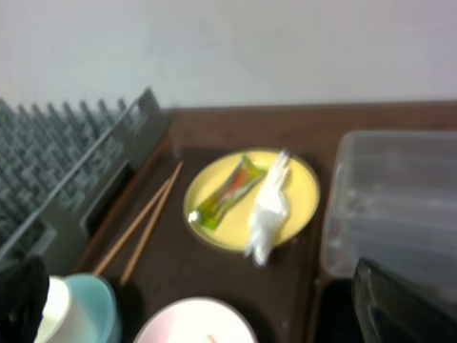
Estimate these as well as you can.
fingertips to the plate at pixel [229, 236]: 0.32 m
horizontal and vertical end effector correction for the small white cup: left by 0.12 m / down by 0.18 m
axial distance tip to the white bowl at pixel [200, 320]: 0.15 m
lateral and vertical end effector move to the white bowl at pixel [200, 320]: right by 0.00 m / down by 0.19 m
the small white cup depth along approach from the fingertips: 0.13 m
